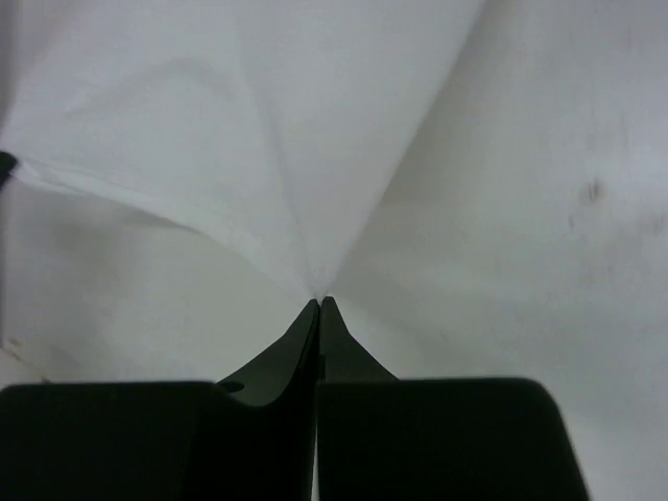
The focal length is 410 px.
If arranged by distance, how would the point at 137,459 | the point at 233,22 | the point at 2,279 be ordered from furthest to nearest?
the point at 2,279
the point at 233,22
the point at 137,459

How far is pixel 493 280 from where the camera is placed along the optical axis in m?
0.239

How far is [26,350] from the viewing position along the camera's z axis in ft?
1.815

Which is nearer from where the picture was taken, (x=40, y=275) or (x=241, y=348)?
(x=241, y=348)

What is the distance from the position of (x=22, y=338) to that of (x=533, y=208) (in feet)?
2.135

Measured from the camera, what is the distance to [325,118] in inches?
11.42

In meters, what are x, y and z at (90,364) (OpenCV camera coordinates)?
(-0.283, 0.127, 0.468)

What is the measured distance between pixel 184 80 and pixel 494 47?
0.253m

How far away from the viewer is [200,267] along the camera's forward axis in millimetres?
367

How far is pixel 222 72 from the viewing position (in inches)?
13.11

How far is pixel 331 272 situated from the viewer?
0.295m

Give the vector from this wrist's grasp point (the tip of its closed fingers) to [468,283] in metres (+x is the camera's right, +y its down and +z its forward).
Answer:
(0.084, -0.002, 0.097)

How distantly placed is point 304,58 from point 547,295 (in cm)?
22.8

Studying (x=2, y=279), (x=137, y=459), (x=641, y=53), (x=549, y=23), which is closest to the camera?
(x=137, y=459)

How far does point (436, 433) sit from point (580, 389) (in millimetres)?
230

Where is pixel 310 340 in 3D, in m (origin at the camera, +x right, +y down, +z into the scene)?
(-0.007, 0.022, 0.106)

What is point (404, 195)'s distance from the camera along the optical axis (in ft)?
0.872

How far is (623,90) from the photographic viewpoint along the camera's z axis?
20.5cm

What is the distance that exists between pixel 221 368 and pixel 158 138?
21.2 centimetres

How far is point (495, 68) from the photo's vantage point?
236mm

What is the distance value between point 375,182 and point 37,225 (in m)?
0.489

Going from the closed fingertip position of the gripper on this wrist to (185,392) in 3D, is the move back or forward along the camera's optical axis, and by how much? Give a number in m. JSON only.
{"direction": "back", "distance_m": 0.116}

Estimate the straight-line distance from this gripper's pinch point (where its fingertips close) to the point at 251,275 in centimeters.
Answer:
19.7

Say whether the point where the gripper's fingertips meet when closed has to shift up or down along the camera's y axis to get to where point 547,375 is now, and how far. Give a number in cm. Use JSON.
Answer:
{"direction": "down", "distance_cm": 4.7}

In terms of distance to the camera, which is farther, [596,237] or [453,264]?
[453,264]

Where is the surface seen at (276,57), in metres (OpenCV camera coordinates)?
(-0.045, -0.148, 0.309)

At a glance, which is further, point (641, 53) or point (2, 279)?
point (2, 279)
